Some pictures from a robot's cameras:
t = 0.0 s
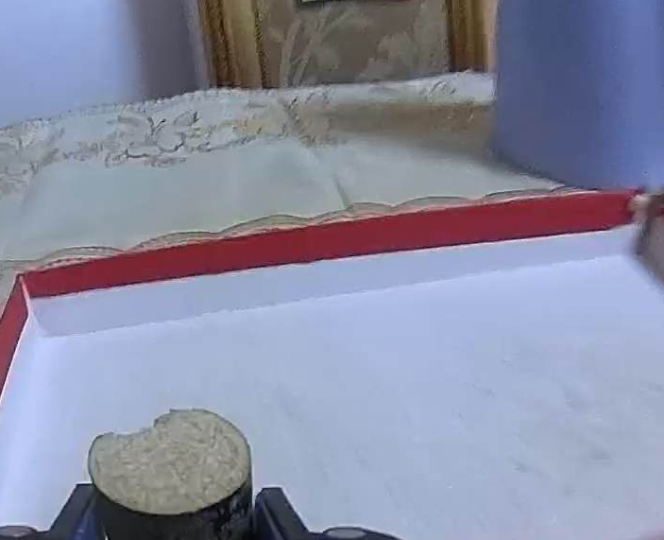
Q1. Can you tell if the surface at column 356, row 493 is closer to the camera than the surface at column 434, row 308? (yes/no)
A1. yes

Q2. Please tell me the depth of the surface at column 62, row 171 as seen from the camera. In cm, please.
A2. 49.0 centimeters

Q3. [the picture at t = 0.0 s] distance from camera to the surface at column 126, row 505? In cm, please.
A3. 11.5 centimeters

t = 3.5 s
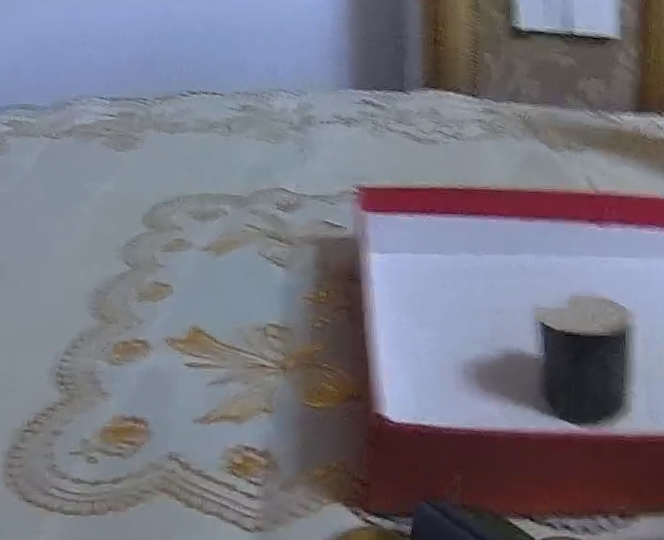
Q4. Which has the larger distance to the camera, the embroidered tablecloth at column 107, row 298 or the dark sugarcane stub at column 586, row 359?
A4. the embroidered tablecloth

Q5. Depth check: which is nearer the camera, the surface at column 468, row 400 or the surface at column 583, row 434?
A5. the surface at column 583, row 434

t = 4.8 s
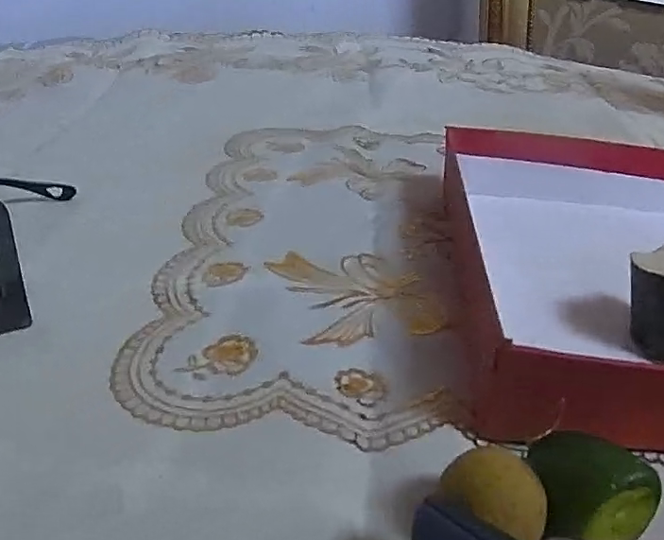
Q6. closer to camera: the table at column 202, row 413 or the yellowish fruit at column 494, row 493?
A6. the yellowish fruit

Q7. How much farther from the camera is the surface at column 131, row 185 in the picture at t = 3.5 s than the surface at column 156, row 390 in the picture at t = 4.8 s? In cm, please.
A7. 23.9 centimeters

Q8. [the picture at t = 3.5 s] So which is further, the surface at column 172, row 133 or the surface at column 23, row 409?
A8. the surface at column 172, row 133

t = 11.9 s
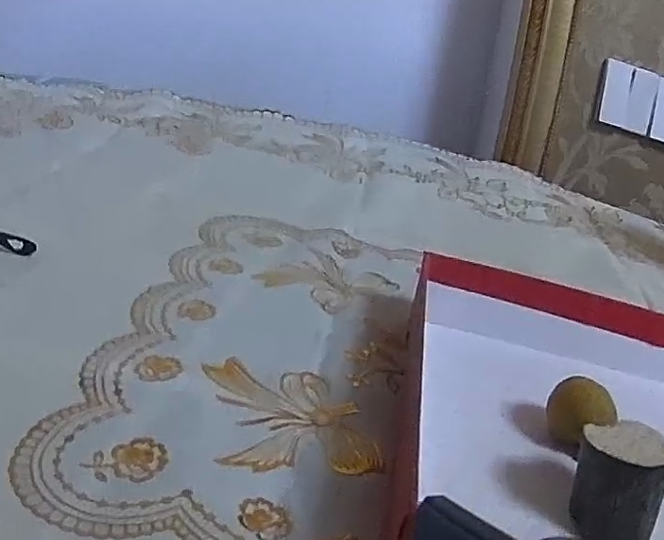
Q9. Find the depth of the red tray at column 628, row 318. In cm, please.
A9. 33.3 centimeters

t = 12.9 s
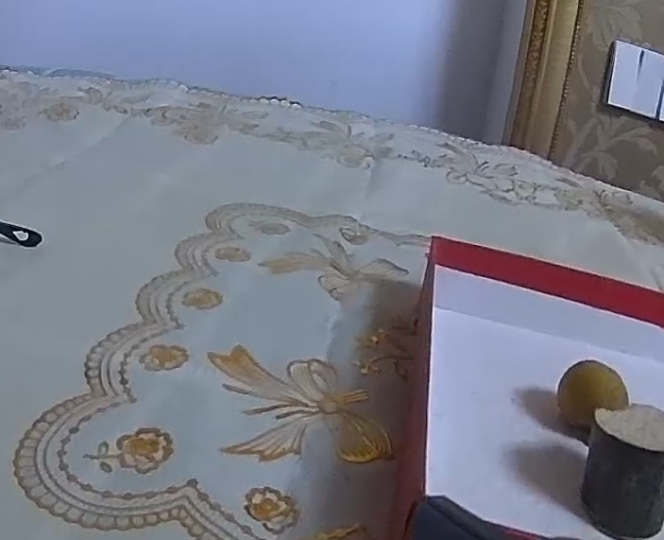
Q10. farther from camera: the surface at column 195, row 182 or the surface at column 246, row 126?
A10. the surface at column 246, row 126

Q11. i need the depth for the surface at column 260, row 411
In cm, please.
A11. 24.0 centimeters

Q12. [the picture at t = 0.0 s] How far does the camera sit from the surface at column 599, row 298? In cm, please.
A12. 31.3 centimeters

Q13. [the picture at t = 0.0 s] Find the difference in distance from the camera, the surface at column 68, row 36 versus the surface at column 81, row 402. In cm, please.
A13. 60.4 centimeters

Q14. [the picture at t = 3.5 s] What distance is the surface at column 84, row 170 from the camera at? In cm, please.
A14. 48.9 centimeters

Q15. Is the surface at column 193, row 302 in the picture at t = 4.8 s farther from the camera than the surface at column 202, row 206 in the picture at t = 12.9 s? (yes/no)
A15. no

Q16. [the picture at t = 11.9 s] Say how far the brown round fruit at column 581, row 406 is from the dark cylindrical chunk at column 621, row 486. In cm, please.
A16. 5.2 centimeters

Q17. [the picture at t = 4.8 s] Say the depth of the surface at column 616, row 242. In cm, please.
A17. 31.7 centimeters

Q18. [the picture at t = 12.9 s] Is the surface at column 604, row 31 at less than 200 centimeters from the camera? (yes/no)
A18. yes

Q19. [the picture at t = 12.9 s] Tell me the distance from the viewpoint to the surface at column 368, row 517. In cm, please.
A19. 20.3 centimeters

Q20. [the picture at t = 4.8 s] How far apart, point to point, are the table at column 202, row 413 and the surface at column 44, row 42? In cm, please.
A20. 65.2 centimeters

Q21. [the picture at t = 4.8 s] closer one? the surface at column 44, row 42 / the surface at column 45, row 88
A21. the surface at column 45, row 88

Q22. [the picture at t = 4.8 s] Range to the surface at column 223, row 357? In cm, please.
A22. 23.2 centimeters

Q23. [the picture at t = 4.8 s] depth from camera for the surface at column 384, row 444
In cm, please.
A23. 19.9 centimeters

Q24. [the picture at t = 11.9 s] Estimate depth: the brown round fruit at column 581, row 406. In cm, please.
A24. 25.8 centimeters

